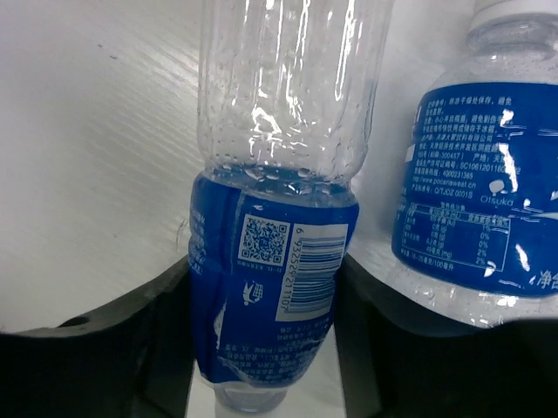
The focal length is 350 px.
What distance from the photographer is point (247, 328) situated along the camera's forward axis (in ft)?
0.350

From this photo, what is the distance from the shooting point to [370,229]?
169mm

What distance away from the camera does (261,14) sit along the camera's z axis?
0.479ft

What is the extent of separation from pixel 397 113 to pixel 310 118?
0.043 m

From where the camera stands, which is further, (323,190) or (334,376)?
(334,376)

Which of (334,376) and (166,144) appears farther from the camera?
(334,376)

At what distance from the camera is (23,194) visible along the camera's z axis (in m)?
0.161

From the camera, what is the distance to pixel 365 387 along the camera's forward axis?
3.24 inches

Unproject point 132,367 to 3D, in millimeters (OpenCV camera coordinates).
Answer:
(-31, 32, 70)

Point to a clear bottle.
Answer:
(279,218)

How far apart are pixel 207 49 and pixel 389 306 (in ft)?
0.435

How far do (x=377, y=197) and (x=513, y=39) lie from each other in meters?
0.079

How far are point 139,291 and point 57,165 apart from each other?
0.328 ft

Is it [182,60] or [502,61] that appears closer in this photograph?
[502,61]

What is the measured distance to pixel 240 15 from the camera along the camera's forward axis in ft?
0.484

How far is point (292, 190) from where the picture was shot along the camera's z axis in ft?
0.345

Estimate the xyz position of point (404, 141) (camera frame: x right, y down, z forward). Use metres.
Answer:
(0.059, -0.033, 0.163)

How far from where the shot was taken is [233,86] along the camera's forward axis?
0.152m
